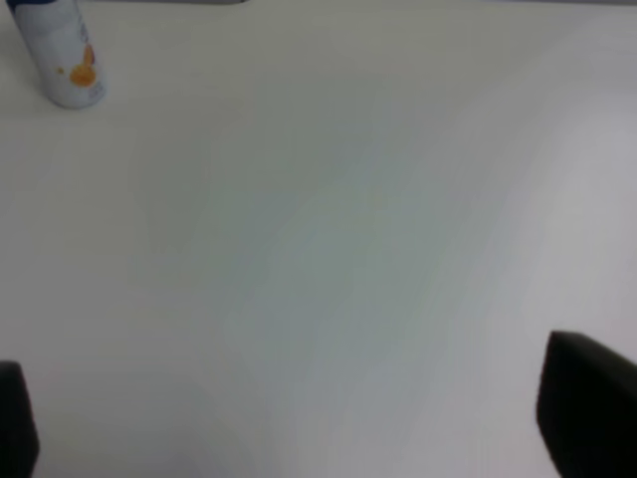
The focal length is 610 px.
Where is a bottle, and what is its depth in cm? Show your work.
Pixel: (63, 55)
Edge pixels: (33, 59), (88, 36)
Size in the image = sqrt((88 - 33)^2 + (59 - 36)^2) = 60 px
True size ≈ 4.5 cm
Depth = focal length * true size / size in the image = 610 * 4.5 / 60 = 45.8 cm
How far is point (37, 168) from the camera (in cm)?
48.4
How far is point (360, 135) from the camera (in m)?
0.50
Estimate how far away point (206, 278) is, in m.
0.43
